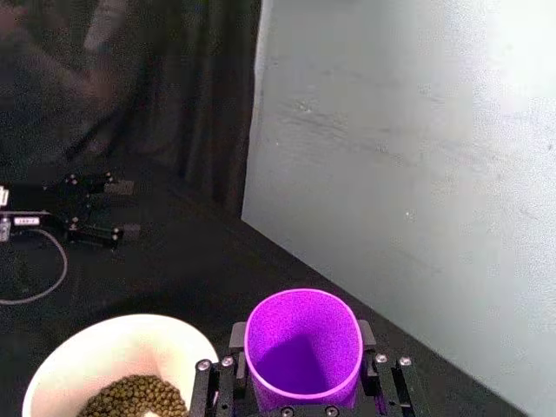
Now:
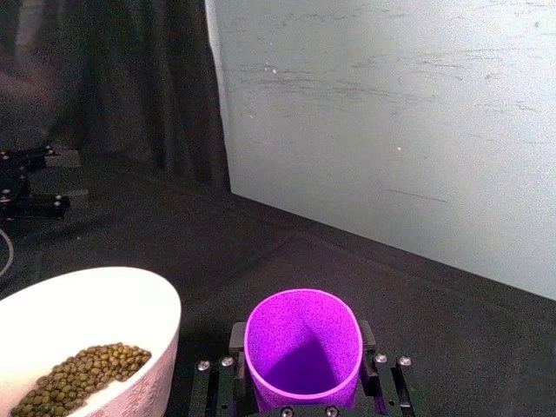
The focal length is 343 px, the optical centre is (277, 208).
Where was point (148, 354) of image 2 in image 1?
[178, 392]
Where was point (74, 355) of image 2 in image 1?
[117, 381]
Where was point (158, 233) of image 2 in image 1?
[183, 259]
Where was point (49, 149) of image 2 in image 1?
[109, 177]
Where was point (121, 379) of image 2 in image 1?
[155, 411]
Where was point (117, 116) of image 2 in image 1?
[155, 121]
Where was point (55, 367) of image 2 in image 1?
[102, 390]
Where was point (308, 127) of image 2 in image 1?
[329, 170]
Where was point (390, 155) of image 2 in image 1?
[398, 217]
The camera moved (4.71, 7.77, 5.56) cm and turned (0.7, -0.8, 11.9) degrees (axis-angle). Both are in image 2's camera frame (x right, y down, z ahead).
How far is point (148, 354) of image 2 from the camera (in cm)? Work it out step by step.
Match in image 1: (178, 392)
Lens distortion: small
Corrected for the turn = (178, 392) rotated by (-0.7, 0.8, -11.9) degrees = (223, 413)
Disparity in x = 223 - 148 = 75 px
Pixels from centre = 223 - 277 = -54 px
Depth = (focal length · move right - pixels from centre · move ahead) / disparity = (343 · 4.71 - (-54) · 5.56) / 75 = (1615.53 - (-300.24)) / 75 = 1915.77 / 75 = 25.5 cm
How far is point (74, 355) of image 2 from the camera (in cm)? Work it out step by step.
Match in image 1: (117, 381)
Lens distortion: small
Corrected for the turn = (117, 381) rotated by (-0.7, 0.8, -11.9) degrees = (161, 414)
Disparity in x = 161 - 74 = 87 px
Pixels from centre = 161 - 277 = -116 px
Depth = (focal length · move right - pixels from centre · move ahead) / disparity = (343 · 4.71 - (-116) · 5.56) / 87 = (1615.53 - (-644.96)) / 87 = 2260.49 / 87 = 26.0 cm
